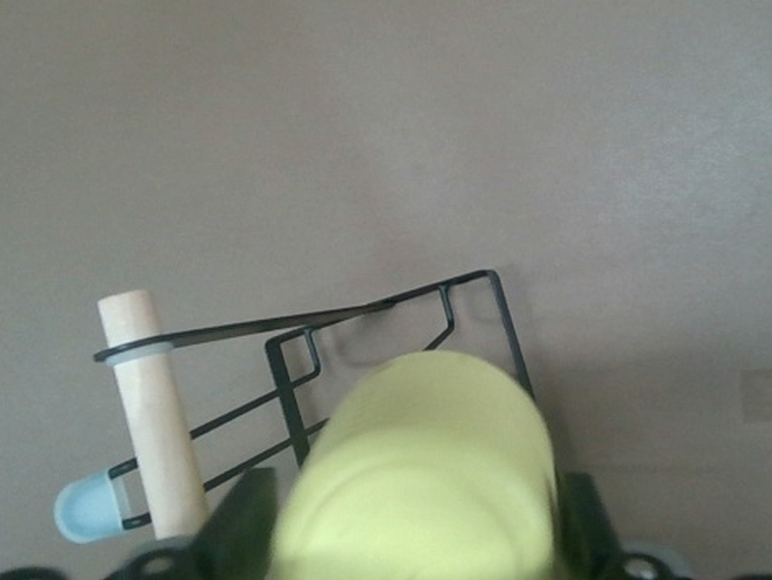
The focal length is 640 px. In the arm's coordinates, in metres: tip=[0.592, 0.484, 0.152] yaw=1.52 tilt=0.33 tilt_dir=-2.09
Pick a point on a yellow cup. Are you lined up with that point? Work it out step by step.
Yellow cup: pixel (422, 511)
Where the gripper would land: (423, 498)
Offset right in the picture: about 0.013 m
Offset up in the picture: about 0.011 m (measured in the arm's xy plane; from this camera angle, the point appears below the landing spot)
Picture right, in the arm's axes = (cos(yaw), sin(yaw)) = (cos(1.52), sin(1.52)) = (0.051, 0.999)
Picture up, in the arm's axes = (-sin(yaw), cos(yaw)) = (-0.999, 0.051)
Move = offset right * picture right + offset up * picture up = 0.013 * (0.051, 0.999) + 0.011 * (-0.999, 0.051) = (-0.010, 0.014) m
Goal = tip + move = (0.592, 0.484) + (-0.010, 0.014) = (0.582, 0.498) m
Distance to move = sqrt((-0.010)^2 + 0.014^2) = 0.017 m
Lined up (within 0.02 m)? 0.017 < 0.02, so yes
